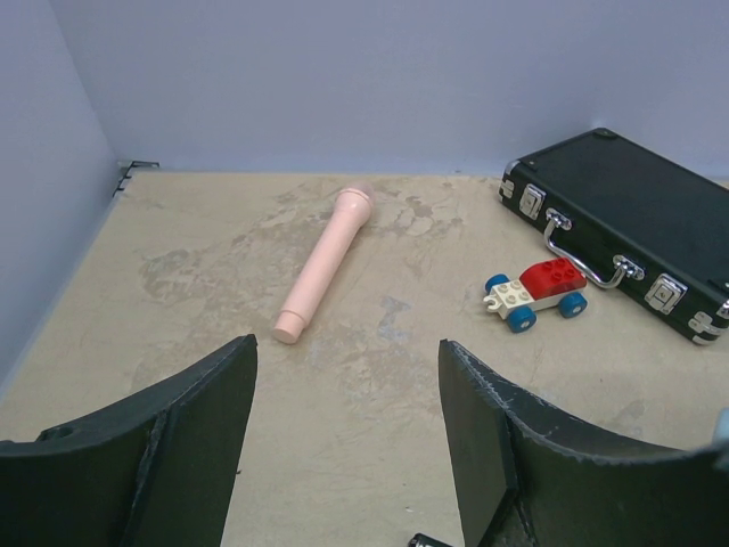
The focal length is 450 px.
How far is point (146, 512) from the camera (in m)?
0.074
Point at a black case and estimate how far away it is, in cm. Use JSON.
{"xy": [616, 207], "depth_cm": 50.6}
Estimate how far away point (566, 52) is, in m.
0.565
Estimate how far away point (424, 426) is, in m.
0.382
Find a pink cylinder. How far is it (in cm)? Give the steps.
Location: (355, 202)
Edge pixels: (310, 256), (336, 270)
Apparent size = sqrt((336 - 310)**2 + (270 - 256)**2) = 30 px
True size ~ 3.2 cm
Distance from the camera = focal length * true size / apparent size = 450 * 3.2 / 30 = 48.0 cm
